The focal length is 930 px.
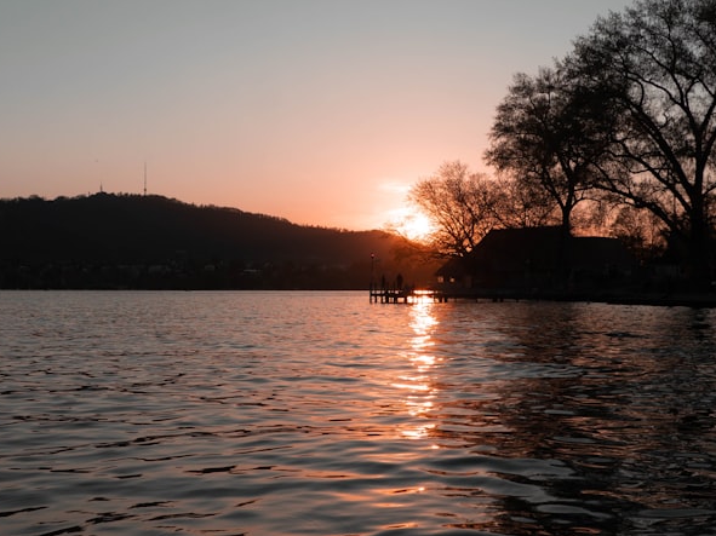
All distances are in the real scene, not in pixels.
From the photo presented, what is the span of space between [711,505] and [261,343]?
2547 centimetres

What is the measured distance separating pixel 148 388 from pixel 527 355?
11.2m

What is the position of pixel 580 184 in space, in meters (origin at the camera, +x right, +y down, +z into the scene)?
(13.85, -5.19, 57.78)

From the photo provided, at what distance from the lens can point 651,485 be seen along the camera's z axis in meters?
8.41

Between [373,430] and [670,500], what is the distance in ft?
16.6

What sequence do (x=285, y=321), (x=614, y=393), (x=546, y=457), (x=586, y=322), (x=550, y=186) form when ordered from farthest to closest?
(x=550, y=186) > (x=285, y=321) > (x=586, y=322) > (x=614, y=393) > (x=546, y=457)

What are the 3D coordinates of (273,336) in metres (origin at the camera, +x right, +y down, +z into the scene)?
(-3.32, 2.71, 36.39)

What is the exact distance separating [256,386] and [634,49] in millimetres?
41997

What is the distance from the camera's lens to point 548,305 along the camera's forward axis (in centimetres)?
6766

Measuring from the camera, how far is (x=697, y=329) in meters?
34.4

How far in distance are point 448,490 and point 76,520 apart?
324cm

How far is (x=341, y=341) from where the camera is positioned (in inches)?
1285

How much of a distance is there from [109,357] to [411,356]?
27.2 ft

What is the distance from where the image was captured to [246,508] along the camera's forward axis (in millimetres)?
7625

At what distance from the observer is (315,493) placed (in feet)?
27.2

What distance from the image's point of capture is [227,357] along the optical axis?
2536cm

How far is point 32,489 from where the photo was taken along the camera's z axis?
8.51 metres

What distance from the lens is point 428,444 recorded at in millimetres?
11005

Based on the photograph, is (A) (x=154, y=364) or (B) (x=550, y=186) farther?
(B) (x=550, y=186)

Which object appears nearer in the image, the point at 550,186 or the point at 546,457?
the point at 546,457

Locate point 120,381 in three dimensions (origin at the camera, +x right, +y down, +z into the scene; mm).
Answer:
(-4797, 2302, 18744)

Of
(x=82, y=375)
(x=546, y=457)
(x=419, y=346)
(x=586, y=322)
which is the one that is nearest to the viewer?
(x=546, y=457)

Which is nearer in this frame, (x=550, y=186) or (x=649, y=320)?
(x=649, y=320)
